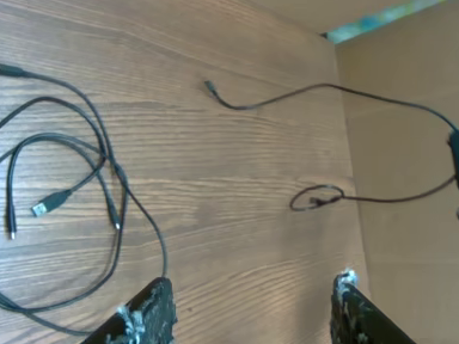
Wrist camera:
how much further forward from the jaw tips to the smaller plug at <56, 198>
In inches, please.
12.8
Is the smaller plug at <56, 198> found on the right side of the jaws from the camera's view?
No.
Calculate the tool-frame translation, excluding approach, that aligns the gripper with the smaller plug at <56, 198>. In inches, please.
left by 9.5 / down by 6.8
